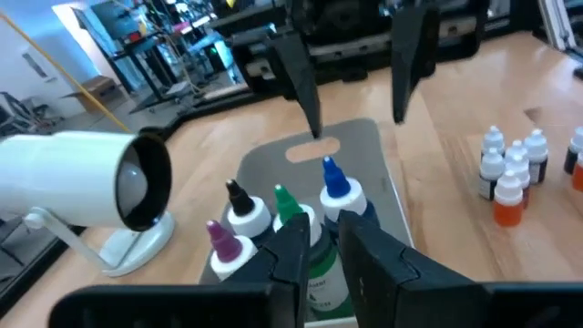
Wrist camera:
(1) Looking at this photo, what's the depth of point <415, 77> (centimetres)? Roughly is fine.
Solution: 19 cm
(2) Looking at this photo, what's the depth of point <205, 195> (centimetres)? Roughly is fine.
Solution: 43 cm
(3) Looking at this photo, what's the depth of point <129, 94> (centimetres)? Roughly is fine.
Solution: 500 cm
(4) Looking at this photo, what's the depth of point <301, 79> (centimetres)? Roughly is fine.
Solution: 20 cm
(5) Looking at this photo, what's the depth of point <521, 104> (centimetres)? Roughly is fine.
Solution: 35 cm
(6) Looking at this photo, what's the depth of point <367, 100> (centimetres)? Roughly is fine.
Solution: 50 cm
(7) How far is point <301, 79> from point <205, 195> (centimetres)? Roughly is fine.
Solution: 29 cm
